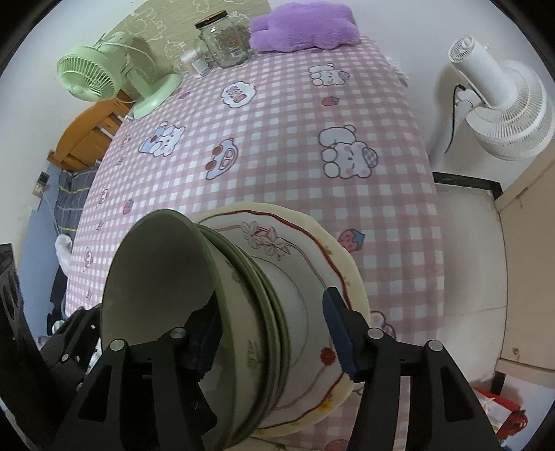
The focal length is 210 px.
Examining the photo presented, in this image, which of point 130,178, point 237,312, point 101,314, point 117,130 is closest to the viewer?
point 237,312

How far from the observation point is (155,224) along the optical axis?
0.333ft

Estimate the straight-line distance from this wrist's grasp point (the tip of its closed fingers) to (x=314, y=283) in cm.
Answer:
2.9

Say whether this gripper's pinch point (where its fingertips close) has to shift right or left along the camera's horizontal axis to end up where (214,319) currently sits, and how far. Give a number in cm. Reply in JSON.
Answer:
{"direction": "left", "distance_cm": 2.8}

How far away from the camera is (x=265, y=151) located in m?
0.25

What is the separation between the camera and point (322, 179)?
21.4 centimetres

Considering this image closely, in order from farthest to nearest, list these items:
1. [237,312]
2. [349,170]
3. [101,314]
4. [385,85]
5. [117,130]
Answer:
[117,130] > [385,85] > [349,170] > [101,314] > [237,312]

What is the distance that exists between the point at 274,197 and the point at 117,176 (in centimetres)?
38.3

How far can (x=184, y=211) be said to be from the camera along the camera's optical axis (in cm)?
25.9

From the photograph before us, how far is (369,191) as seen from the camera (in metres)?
0.20

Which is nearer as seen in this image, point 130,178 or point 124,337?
point 124,337

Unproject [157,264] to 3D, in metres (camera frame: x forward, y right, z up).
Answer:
(0.121, -0.076, -0.017)

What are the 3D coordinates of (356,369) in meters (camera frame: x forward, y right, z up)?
(0.063, 0.029, -0.048)

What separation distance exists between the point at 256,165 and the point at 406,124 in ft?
0.65

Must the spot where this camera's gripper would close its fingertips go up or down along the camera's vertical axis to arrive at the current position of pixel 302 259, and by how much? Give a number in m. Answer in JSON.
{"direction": "up", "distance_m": 0.022}

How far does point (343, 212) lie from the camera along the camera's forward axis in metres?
0.20

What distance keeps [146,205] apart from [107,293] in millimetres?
220

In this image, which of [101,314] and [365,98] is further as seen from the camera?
[365,98]

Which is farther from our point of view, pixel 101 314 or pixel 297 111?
pixel 297 111

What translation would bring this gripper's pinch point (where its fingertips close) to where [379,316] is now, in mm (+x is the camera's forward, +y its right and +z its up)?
(32, 89, -31)

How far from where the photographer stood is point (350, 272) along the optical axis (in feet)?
0.45

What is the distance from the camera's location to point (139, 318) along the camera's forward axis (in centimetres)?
11.9

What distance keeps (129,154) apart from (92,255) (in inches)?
9.18

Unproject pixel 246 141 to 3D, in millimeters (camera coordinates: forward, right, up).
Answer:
(262, -39, 128)

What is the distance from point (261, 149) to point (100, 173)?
0.48m

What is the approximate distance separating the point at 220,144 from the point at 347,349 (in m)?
0.29

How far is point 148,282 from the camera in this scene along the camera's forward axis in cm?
12.3
